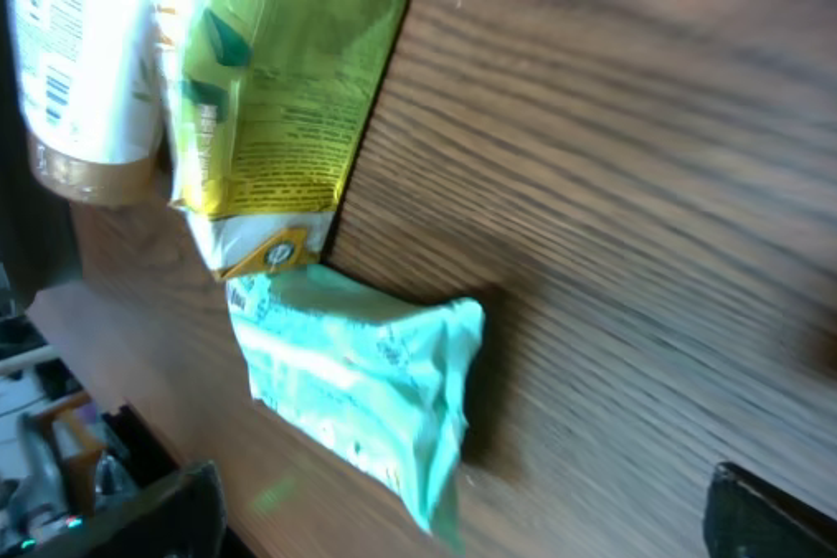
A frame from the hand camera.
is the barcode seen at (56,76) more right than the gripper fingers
No.

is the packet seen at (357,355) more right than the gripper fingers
No.

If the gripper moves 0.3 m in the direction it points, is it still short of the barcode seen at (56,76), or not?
No.

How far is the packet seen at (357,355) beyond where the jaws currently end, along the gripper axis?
63 mm.

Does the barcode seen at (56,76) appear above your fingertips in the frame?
Yes.

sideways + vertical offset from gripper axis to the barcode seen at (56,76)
Left: 144 mm; up: 63 mm.

